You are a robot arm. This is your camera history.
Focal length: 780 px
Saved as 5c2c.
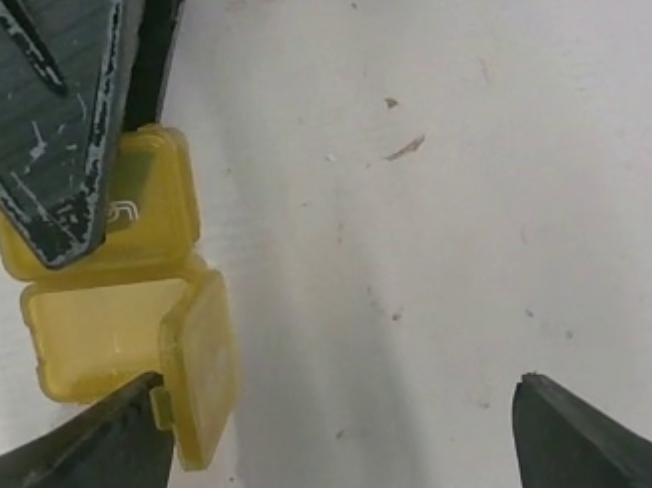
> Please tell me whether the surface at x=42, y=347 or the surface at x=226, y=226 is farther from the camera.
surface at x=226, y=226
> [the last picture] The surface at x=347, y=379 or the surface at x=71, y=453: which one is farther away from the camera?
surface at x=347, y=379
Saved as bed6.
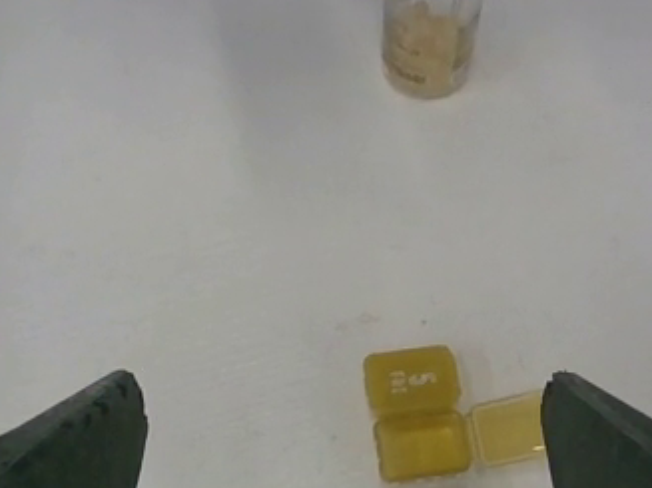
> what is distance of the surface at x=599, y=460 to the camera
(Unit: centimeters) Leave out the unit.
11.5
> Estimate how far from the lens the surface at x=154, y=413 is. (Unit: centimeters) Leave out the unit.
36.2
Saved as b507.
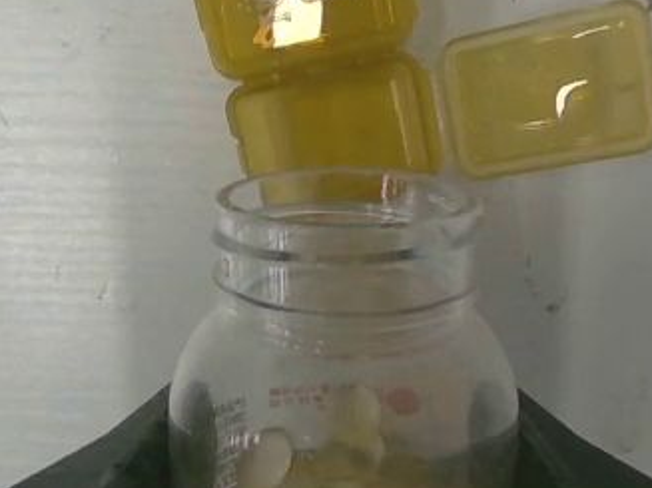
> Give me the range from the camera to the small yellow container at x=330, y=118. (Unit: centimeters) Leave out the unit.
15.7
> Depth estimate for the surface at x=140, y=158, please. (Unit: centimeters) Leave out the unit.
18.0
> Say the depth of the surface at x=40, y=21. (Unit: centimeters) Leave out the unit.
17.6
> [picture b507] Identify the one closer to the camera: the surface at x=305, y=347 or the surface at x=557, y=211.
surface at x=305, y=347
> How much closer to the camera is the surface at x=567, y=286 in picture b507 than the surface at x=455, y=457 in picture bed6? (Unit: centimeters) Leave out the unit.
14.3
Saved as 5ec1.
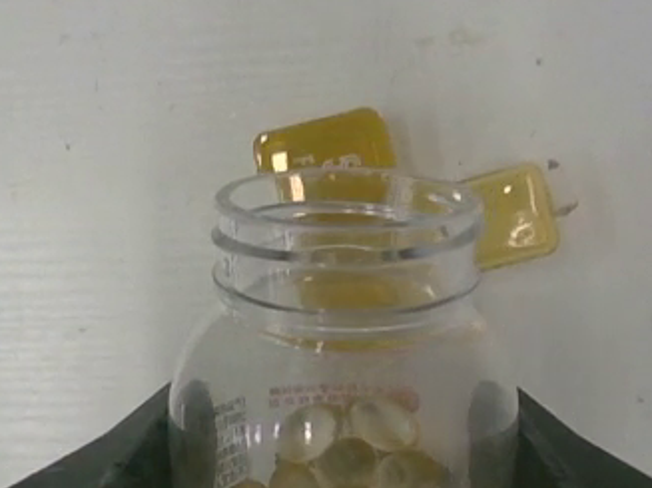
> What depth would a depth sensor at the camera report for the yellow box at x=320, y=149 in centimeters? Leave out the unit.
23.8
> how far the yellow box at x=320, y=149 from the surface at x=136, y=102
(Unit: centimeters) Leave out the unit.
6.8
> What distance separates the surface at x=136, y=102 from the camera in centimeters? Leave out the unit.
26.2
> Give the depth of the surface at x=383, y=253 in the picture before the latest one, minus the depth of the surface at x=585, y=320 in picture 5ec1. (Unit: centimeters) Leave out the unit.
-16.4
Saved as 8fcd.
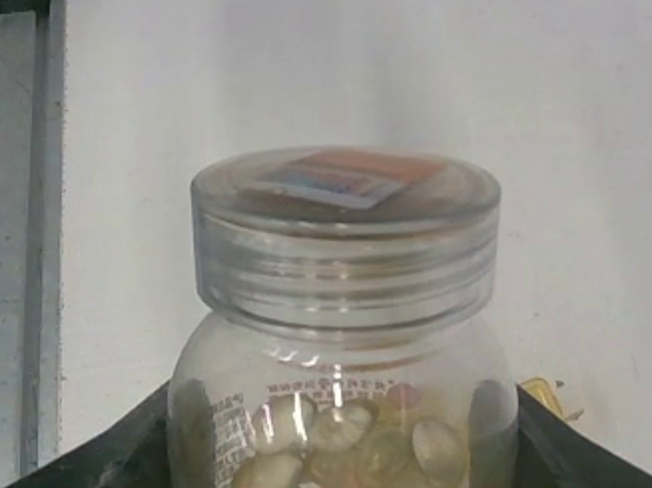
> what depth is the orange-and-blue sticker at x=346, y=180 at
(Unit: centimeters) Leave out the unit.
9.4
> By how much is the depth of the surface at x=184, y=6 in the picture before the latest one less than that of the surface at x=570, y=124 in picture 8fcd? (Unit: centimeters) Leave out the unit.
14.8
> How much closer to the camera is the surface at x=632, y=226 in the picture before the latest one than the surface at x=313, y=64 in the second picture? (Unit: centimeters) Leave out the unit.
19.2
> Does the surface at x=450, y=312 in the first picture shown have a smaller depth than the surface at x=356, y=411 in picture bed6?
Yes
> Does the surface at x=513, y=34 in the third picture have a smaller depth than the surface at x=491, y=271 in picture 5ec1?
Yes
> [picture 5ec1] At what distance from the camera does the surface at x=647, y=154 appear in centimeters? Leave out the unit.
26.4
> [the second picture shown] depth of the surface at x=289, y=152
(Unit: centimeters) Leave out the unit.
42.7
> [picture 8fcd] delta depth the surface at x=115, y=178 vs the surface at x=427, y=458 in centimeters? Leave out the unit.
32.0
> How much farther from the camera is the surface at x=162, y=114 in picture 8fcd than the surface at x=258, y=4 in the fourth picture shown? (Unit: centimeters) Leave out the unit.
16.3
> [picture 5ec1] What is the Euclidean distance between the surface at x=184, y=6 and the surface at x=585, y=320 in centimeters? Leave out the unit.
17.1
